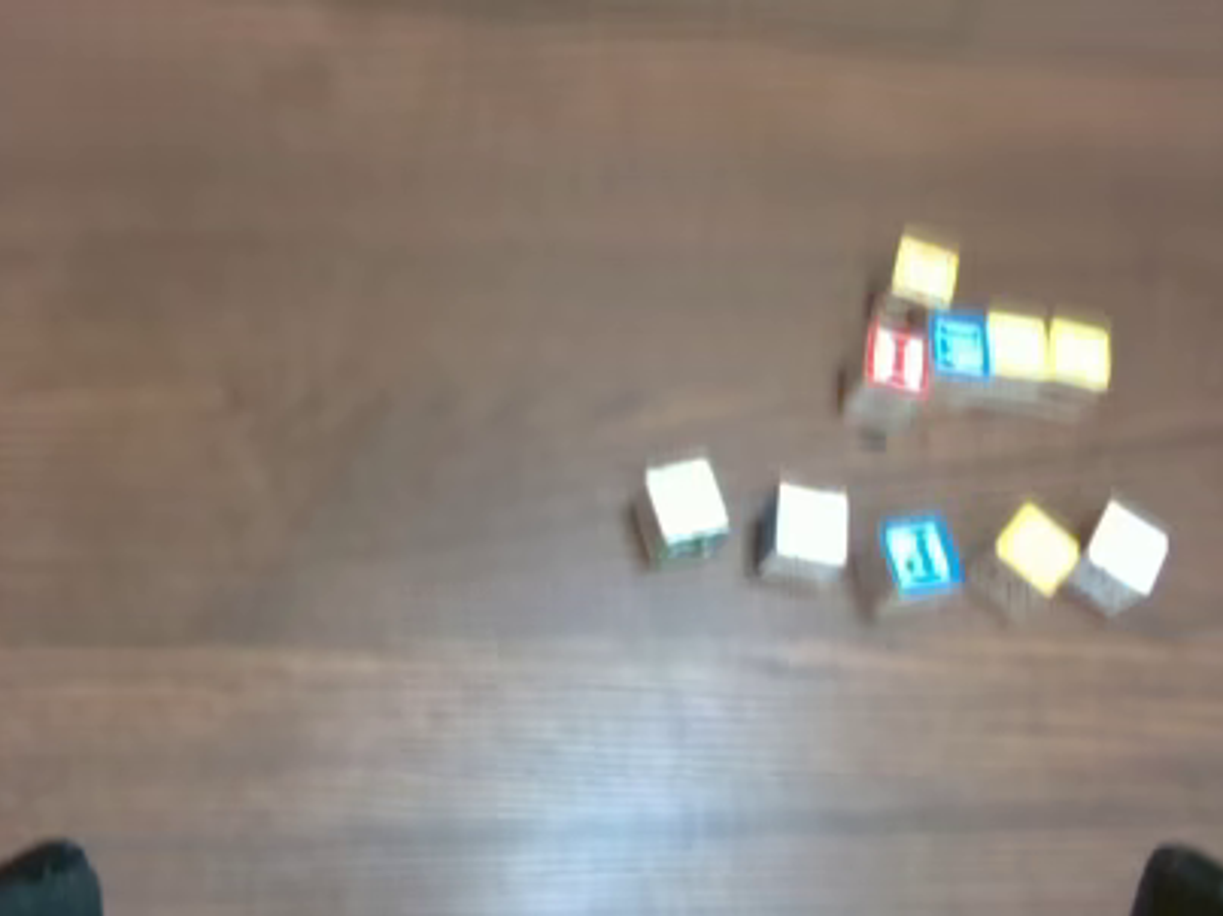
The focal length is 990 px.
Question: Where should a robot be, left or right of the blue block at pixel (921,559), to pull it away from the side edge of the picture it's nearest?
Answer: Left.

Question: Would the claim 'the blue block at pixel (921,559) sits to the left of the O-faced cube at pixel (678,505) from the camera's view' be accurate?
Answer: No.

